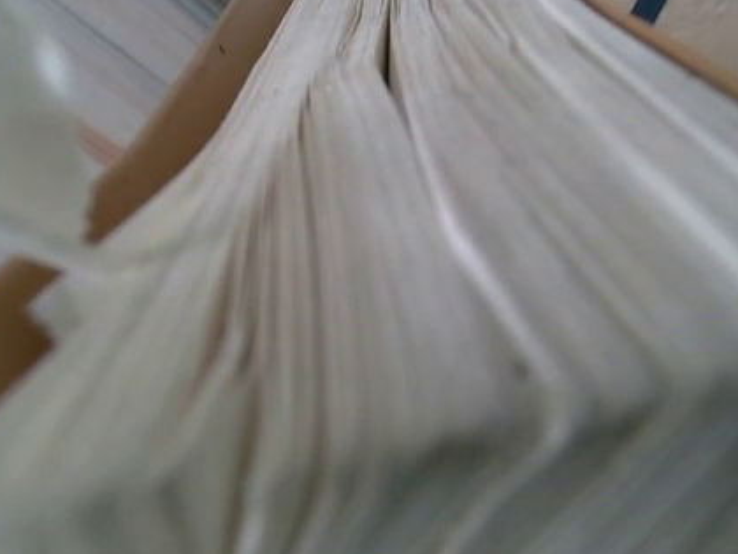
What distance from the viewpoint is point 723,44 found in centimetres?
38.9

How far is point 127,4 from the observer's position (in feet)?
2.747

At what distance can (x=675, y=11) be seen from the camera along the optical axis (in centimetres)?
43.0

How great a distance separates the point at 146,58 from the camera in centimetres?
86.1

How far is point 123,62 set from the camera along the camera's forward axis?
84.4cm

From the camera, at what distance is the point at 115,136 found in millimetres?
849
